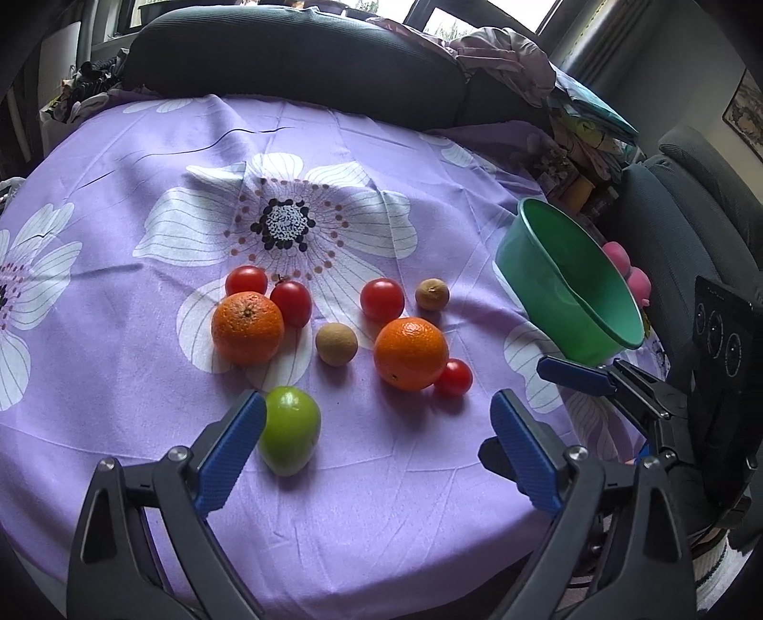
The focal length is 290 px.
Horizontally, relative to the bowl at (573, 272), is the purple cloth at (287, 179) left or right in the picture? left
Tell me whether the bowl at (573, 272) is left or right of the tan round fruit at (335, 338) in the image. right
Quick one: the tan round fruit at (335, 338) narrower than 1 centimetre? (yes/no) no
Does the purple cloth at (287, 179) lie closer to the camera than the green fruit at (292, 427), or farther from it? farther
Which side of the image would the bowl at (573, 272) move toward on its way to the green fruit at (292, 427), the left or the right? left
